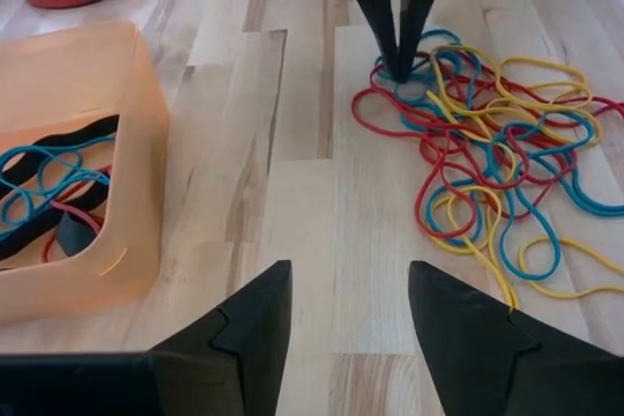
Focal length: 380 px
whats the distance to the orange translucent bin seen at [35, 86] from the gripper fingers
0.300 m.
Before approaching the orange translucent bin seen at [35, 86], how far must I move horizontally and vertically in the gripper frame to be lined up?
0.222 m to the left, 0.049 m up.
